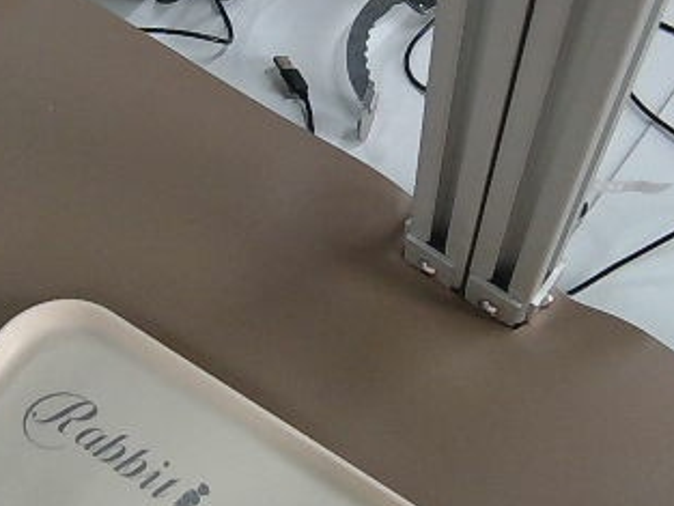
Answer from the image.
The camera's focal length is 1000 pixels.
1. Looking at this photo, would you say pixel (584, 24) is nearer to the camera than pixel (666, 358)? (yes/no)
yes
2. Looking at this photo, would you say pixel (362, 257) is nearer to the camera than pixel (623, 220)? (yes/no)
yes
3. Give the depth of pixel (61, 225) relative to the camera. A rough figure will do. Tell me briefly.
About 19 inches.
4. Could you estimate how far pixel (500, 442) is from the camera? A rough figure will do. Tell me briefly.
Somewhere near 17 inches.
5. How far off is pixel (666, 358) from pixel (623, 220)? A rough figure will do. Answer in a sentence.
It comes to 7 inches.
